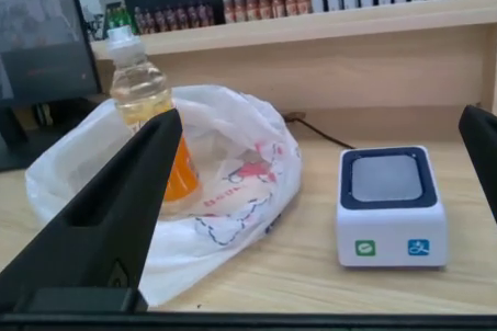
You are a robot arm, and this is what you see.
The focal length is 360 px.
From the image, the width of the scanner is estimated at 9.1 cm.
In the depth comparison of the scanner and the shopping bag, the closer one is the scanner.
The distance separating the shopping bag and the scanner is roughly 24.2 cm.
